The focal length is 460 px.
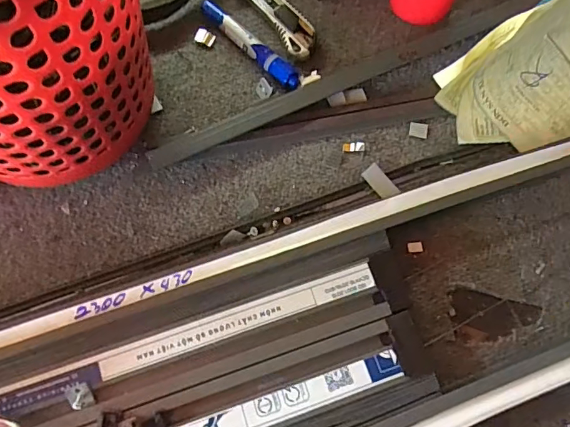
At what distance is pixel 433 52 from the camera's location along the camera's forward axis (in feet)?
1.532

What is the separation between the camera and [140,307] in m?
0.353

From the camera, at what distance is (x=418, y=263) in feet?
1.297

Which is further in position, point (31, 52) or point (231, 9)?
point (231, 9)

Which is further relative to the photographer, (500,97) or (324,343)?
(500,97)

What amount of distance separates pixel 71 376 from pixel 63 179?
16.0 centimetres

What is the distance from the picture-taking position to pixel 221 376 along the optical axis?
339 mm

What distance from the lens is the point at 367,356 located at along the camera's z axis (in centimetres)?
34.7

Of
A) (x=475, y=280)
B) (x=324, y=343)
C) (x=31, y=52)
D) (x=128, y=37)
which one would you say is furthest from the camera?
(x=475, y=280)

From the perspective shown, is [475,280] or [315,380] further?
[475,280]

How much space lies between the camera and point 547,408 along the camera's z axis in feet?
1.174

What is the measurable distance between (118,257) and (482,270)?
31.1cm

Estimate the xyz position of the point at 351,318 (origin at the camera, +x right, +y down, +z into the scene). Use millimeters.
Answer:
(53, 83, 361)

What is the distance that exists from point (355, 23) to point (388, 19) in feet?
0.110

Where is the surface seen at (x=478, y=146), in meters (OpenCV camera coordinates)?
(0.179, -0.062, 0.430)

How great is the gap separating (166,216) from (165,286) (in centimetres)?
7.0

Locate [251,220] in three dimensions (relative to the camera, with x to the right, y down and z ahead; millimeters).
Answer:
(-29, 7, 400)

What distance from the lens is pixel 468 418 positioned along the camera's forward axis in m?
0.334

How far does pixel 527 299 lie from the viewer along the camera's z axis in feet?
1.277

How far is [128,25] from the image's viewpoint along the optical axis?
1.040 feet

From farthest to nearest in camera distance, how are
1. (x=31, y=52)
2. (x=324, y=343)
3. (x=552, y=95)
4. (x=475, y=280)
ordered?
(x=552, y=95), (x=475, y=280), (x=324, y=343), (x=31, y=52)

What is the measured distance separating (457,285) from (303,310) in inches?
5.33

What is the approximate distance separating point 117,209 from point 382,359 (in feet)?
0.837
